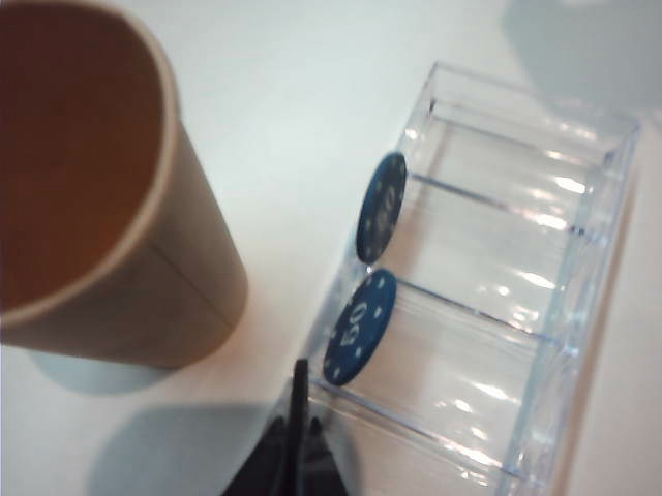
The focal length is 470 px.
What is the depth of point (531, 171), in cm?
18.5
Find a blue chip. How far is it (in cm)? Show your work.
Position in the image: (362, 324)
Edge pixels: (330, 381), (390, 273)
Apparent span = √((390 − 330)² + (381 − 273)²) = 124 px
True span ≈ 3.6 cm
Depth = focal length × true span ÷ apparent span = 470 × 3.6 ÷ 124 = 13.6 cm
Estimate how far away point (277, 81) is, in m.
0.211
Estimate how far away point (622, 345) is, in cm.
15.7
